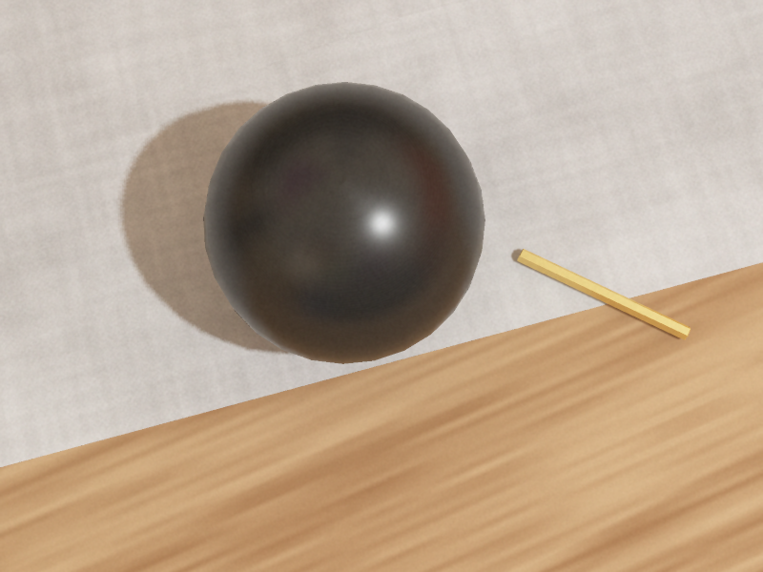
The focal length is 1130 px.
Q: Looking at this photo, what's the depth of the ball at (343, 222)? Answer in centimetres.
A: 23.8
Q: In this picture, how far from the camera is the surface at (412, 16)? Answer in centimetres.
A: 32.0
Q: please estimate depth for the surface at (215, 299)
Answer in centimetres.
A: 30.1
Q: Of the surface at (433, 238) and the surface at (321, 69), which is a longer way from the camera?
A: surface at (321, 69)
